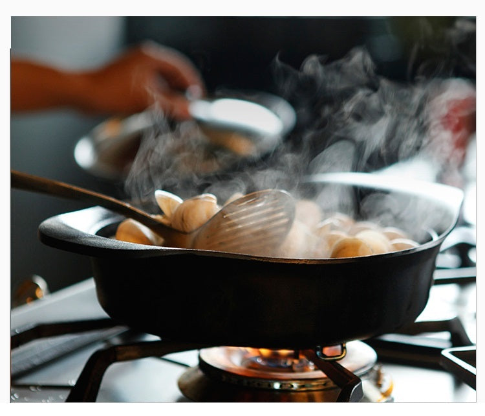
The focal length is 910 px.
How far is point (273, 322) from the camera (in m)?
0.658
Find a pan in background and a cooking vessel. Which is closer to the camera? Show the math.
Pan in background: pixel (210, 132), depth ≈ 106.2 cm
Cooking vessel: pixel (271, 283), depth ≈ 64.7 cm
Comparison: 64.7 < 106.2
Closer to the camera: cooking vessel
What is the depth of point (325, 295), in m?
0.656
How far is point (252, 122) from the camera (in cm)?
107.9
